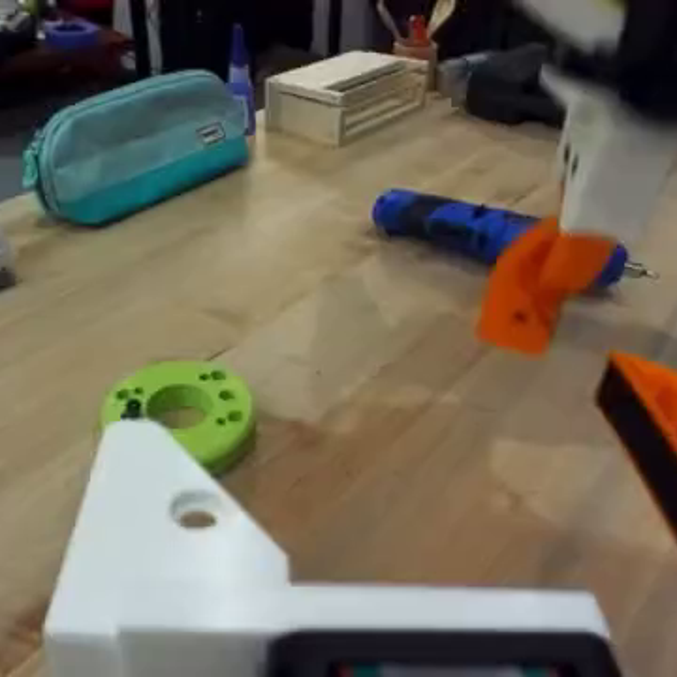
How wide does the hand have to open to take the teal pouch, in inches? Answer in a sentence.
Answer: The teal pouch is approximately 4.0 inches in width.
